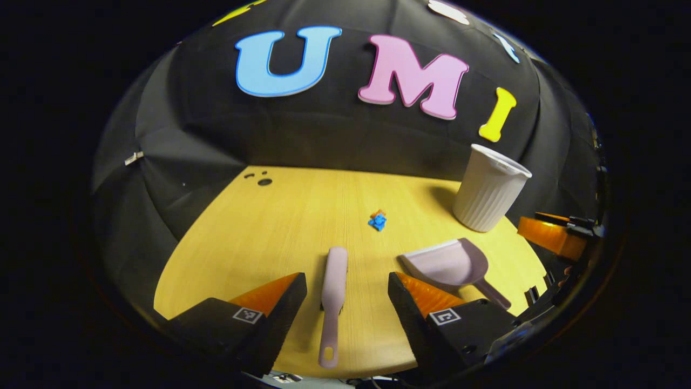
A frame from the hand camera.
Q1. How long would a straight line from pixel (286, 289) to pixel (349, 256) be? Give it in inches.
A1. Approximately 9.8 inches.

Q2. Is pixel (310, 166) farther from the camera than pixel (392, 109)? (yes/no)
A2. Yes.

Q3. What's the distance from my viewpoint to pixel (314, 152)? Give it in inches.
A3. Approximately 24.1 inches.

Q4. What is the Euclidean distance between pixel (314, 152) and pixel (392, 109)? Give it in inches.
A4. Approximately 12.9 inches.

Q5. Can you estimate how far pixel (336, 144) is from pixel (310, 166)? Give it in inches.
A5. Approximately 5.9 inches.

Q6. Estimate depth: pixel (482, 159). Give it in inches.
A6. Approximately 13.7 inches.

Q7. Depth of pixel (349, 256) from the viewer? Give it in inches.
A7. Approximately 13.7 inches.

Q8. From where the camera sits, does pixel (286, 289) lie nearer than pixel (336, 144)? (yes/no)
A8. Yes.

